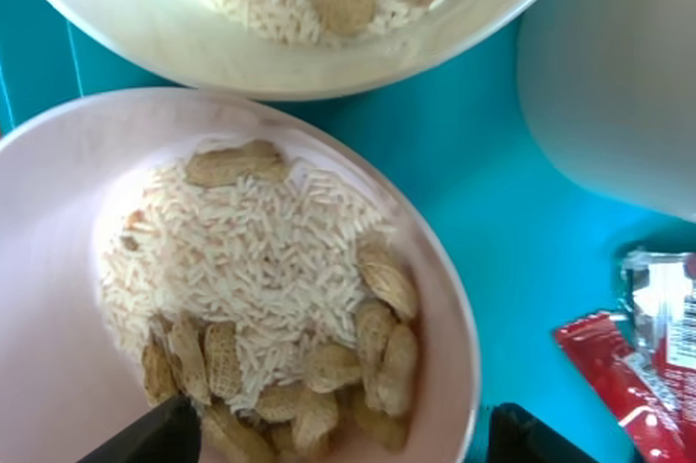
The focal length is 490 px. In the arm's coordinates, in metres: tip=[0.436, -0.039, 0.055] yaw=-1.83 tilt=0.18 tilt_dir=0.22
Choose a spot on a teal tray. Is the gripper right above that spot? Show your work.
Teal tray: at (472, 186)
Spot straight below the gripper: (352, 337)
Gap right in the picture ≈ 0.030 m
Gap up in the picture ≈ 0.038 m
Picture right, in the arm's axes = (cos(yaw), sin(yaw)) = (cos(-1.83), sin(-1.83)) = (-0.256, -0.967)
Picture up, in the arm's axes = (-sin(yaw), cos(yaw)) = (0.967, -0.256)
Move = gap right × picture right + gap up × picture up = 0.030 × (-0.256, -0.967) + 0.038 × (0.967, -0.256) = (0.029, -0.039) m
New position = tip + move = (0.436, -0.039) + (0.029, -0.039) = (0.465, -0.078) m
Length of the move = √(0.029² + (-0.039)²) = 0.049 m
Lined up (within 0.02 m)? 0.049 ≥ 0.02, so no
